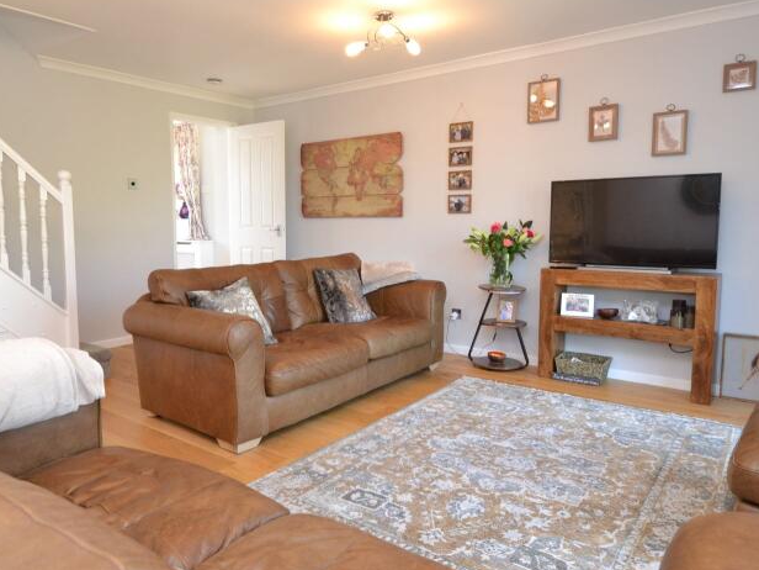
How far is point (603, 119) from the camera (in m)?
3.495
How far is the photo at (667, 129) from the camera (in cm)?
323.1
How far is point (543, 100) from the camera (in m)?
3.659
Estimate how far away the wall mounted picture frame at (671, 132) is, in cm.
323.1
